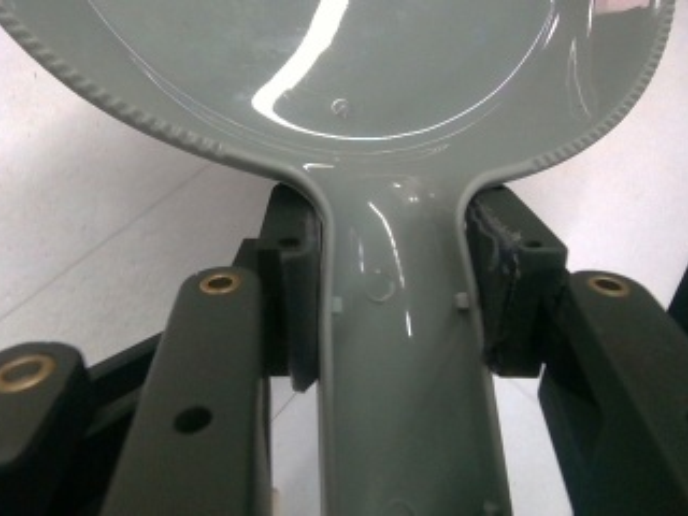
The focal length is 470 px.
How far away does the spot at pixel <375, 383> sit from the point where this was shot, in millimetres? It's 91 millimetres away.
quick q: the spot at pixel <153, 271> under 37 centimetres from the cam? yes
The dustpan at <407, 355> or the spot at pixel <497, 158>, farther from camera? the spot at pixel <497, 158>
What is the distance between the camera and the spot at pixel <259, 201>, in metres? The camera is 0.199 metres from the spot at pixel <259, 201>.
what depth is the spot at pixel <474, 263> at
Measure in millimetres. Depth: 98 millimetres.
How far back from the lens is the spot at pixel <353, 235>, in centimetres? It's 10.2 centimetres away.
